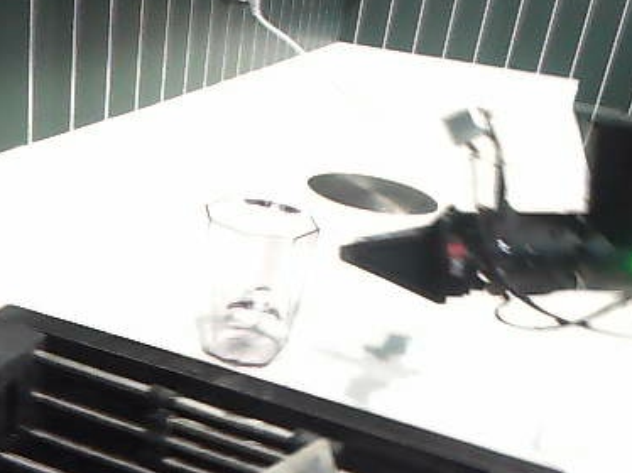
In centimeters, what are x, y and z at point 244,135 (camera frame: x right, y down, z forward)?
(-10.9, -15.3, 116.1)

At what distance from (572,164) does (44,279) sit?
3.156ft

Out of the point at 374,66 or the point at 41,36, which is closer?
the point at 41,36

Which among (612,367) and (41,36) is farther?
(41,36)

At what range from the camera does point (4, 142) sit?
0.708 meters

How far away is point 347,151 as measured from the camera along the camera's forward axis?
3.832 feet

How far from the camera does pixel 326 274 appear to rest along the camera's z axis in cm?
71.5

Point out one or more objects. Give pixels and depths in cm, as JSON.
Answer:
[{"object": "mug", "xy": [254, 284], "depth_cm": 51.4}]

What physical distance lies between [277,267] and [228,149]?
0.591 metres

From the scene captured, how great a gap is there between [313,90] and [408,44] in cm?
58.2

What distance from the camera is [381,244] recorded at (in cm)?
52.8

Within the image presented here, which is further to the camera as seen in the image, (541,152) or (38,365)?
(541,152)

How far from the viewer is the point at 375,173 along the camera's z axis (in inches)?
42.57

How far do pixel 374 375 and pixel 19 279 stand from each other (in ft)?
0.953

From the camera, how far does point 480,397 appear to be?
552 millimetres

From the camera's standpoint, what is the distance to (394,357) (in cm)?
58.6

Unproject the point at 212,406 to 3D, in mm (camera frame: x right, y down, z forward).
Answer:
(-67, 110, 488)

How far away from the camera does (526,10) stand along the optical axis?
6.330 ft
